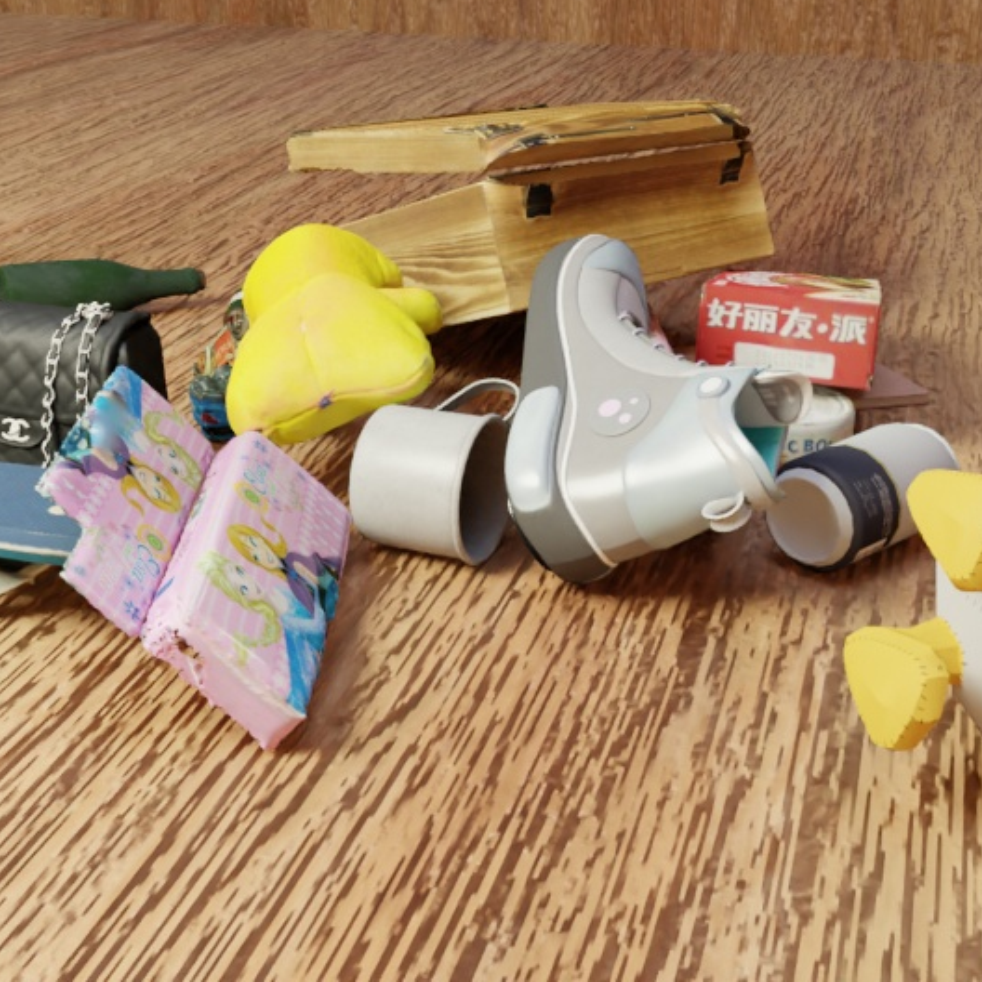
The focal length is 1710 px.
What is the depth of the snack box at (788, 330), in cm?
119.1
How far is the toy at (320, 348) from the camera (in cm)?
106.1
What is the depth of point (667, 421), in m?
0.908
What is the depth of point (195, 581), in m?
0.836
